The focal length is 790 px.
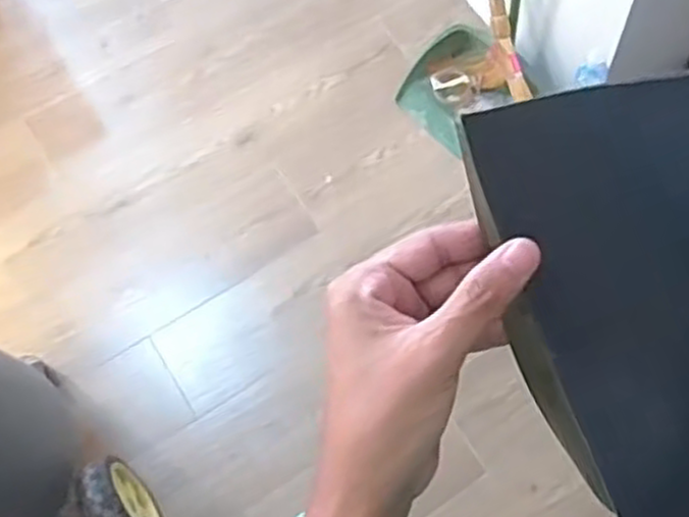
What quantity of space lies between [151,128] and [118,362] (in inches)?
21.02

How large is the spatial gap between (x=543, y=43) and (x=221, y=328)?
0.900m

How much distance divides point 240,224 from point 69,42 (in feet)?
2.125

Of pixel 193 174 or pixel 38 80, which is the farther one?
pixel 38 80

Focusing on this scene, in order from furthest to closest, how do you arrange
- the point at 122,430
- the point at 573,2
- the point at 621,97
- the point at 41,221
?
1. the point at 41,221
2. the point at 122,430
3. the point at 573,2
4. the point at 621,97

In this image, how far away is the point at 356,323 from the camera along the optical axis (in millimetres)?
349

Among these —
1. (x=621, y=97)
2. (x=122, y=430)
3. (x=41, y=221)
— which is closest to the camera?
(x=621, y=97)

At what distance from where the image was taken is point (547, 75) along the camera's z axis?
65.62 inches

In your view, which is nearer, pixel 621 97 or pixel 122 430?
pixel 621 97

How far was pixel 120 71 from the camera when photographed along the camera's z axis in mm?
1886

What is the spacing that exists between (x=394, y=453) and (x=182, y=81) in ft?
5.434

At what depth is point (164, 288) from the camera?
1652mm

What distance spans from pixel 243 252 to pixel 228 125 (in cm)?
31.3

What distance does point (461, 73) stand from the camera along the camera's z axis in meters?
1.742

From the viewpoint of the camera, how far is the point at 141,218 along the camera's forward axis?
1681 millimetres

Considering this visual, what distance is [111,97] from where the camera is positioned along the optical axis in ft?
6.141

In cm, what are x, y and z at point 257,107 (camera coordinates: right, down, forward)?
(-18.8, -33.6, 180.7)

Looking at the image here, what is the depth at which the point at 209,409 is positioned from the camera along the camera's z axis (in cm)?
160.1

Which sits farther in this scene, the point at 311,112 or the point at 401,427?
the point at 311,112

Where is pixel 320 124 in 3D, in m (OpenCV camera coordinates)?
(-0.048, -0.290, 1.743)

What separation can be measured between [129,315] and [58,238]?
0.723 feet

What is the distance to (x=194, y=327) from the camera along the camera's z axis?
163.4cm

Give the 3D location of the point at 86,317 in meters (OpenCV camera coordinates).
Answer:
(-0.498, 0.117, 1.634)
